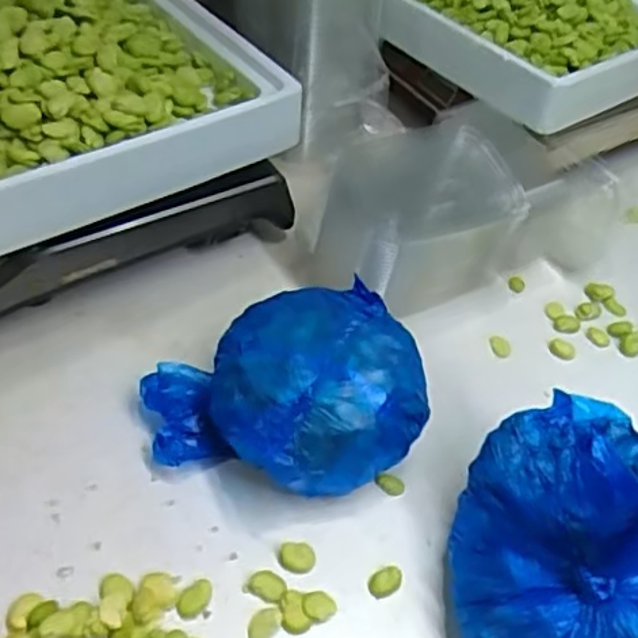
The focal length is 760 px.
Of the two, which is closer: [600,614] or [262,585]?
[600,614]

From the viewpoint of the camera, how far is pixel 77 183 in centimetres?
53.4

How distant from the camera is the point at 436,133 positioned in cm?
70.1

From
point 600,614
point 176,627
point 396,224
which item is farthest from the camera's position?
point 396,224

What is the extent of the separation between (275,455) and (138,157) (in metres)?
0.239

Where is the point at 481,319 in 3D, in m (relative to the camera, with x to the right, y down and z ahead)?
(0.154, -0.001, 0.724)

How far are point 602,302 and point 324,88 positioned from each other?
350mm

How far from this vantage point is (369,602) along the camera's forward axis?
0.544m

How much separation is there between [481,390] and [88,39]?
0.451m

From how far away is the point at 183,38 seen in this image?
694 mm

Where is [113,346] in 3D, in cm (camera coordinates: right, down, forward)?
(-17.5, 2.1, 65.6)

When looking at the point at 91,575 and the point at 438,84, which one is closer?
the point at 91,575

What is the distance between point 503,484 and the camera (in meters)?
0.527

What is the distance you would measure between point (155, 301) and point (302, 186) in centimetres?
21.2

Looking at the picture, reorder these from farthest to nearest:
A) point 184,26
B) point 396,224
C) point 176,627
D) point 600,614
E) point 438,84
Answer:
point 438,84 > point 184,26 > point 396,224 > point 176,627 > point 600,614

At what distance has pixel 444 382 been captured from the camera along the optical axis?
670mm

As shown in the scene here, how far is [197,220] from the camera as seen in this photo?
681 mm

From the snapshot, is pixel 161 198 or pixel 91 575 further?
pixel 161 198

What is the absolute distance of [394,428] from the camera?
55.9 centimetres

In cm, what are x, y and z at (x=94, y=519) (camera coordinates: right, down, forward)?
(-16.0, 14.0, 56.6)

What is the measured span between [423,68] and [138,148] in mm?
403

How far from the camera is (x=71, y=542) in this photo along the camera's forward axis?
55.5 cm

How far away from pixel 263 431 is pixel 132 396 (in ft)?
0.464
